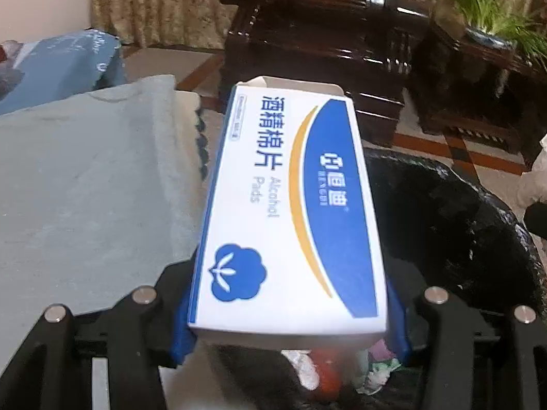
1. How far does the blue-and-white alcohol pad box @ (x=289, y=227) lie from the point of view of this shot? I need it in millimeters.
around 94 mm
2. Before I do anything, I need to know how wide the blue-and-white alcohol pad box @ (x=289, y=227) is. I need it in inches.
around 2.1 in
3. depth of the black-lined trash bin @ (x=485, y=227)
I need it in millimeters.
around 320 mm
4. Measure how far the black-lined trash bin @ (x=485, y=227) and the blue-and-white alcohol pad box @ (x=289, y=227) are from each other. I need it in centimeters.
around 33.0 cm
